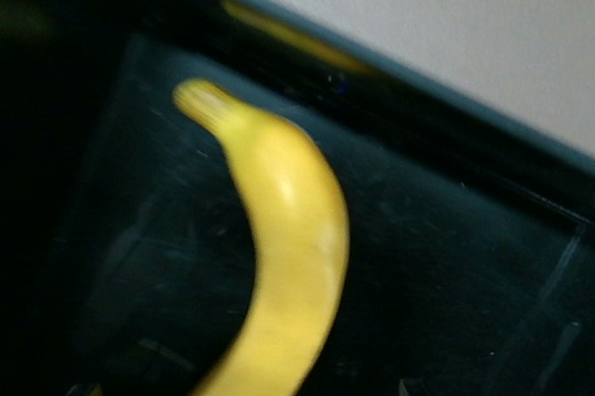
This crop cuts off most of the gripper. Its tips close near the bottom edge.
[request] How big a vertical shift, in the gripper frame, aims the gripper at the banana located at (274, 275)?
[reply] Up 3 cm.
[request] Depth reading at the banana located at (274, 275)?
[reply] Around 20 cm.
